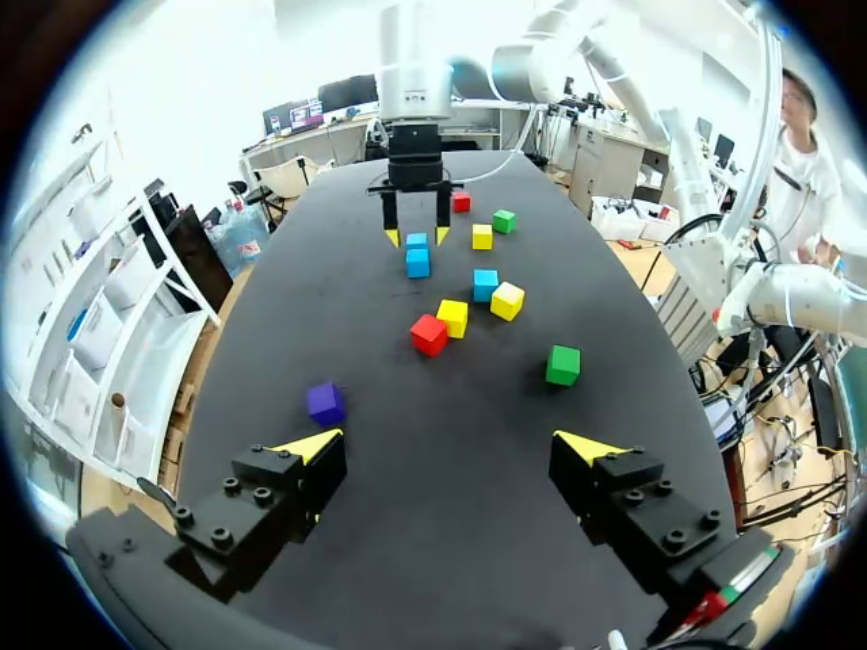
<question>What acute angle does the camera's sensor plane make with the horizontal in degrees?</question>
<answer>40</answer>
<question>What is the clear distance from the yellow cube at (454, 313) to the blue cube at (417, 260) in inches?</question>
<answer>3.2</answer>
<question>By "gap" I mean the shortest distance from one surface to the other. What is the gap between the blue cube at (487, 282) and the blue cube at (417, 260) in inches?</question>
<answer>2.6</answer>
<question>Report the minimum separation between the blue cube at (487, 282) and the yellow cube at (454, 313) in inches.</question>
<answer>1.2</answer>
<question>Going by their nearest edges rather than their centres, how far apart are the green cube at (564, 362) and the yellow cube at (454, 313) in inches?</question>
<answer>3.9</answer>
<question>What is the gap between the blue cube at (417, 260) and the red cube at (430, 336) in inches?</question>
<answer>4.0</answer>
